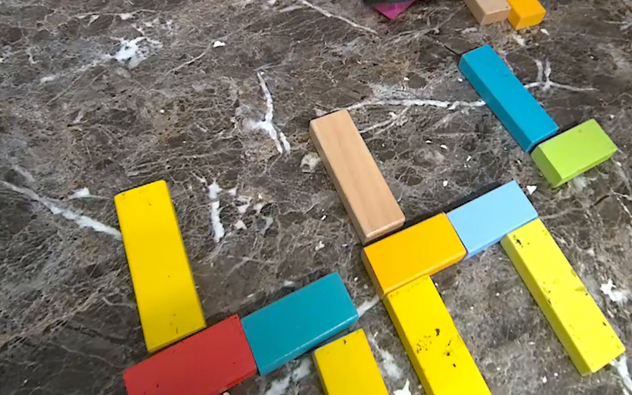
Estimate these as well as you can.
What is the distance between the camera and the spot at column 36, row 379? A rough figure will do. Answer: 11 inches.
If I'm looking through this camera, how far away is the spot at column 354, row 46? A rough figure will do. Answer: 15 inches.
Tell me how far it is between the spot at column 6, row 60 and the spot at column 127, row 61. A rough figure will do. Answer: 3 inches.
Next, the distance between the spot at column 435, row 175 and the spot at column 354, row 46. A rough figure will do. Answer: 5 inches.
